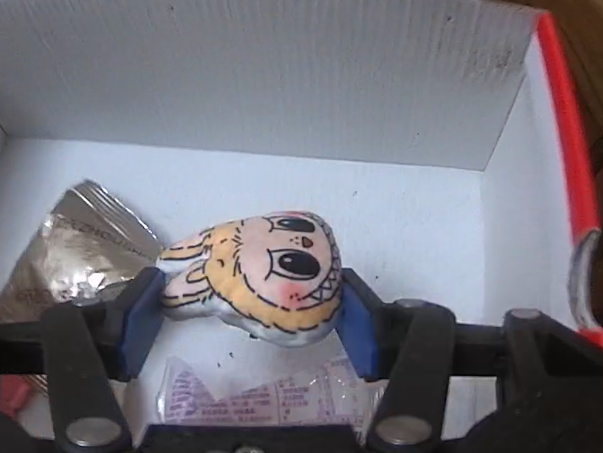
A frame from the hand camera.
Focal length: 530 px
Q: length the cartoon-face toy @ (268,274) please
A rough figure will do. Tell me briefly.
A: Around 45 millimeters long.
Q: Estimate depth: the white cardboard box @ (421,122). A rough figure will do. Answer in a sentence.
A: It's about 229 millimeters away.
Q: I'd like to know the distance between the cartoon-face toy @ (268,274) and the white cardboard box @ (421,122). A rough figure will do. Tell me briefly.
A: 132 millimeters
